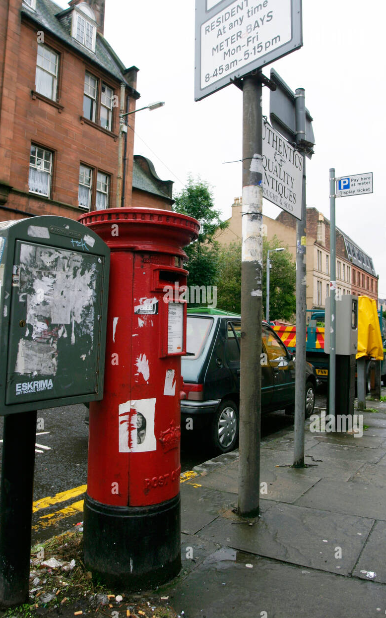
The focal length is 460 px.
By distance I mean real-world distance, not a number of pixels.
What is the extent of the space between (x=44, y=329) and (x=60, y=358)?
18cm

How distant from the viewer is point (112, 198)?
766 inches

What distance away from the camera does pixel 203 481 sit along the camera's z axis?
4.33m

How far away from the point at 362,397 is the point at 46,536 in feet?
24.0

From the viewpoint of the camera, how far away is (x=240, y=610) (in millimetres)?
2324

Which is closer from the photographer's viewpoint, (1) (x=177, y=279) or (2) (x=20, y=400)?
(2) (x=20, y=400)

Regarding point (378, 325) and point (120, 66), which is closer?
point (378, 325)

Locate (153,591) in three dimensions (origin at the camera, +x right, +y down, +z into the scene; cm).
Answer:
(-22, 156, 251)

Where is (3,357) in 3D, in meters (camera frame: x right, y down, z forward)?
(-0.84, 0.21, 2.03)

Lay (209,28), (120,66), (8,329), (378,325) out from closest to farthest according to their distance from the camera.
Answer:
(8,329) < (209,28) < (378,325) < (120,66)

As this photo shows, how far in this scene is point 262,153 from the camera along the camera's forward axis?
362 cm

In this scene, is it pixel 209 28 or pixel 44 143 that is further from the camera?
pixel 44 143

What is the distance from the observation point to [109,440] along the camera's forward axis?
259cm

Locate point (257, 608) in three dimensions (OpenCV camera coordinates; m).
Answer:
(0.33, 1.53, 2.34)

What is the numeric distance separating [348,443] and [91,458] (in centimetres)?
441

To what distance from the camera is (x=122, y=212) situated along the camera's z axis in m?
2.67

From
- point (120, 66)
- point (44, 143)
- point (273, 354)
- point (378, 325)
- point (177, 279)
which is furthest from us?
point (120, 66)

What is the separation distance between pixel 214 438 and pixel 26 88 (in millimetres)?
14579

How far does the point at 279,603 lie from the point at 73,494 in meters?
2.46

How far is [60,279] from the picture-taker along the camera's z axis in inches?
89.8

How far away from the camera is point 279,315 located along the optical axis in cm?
3773

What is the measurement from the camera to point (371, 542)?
313cm

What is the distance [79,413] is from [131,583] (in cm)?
558
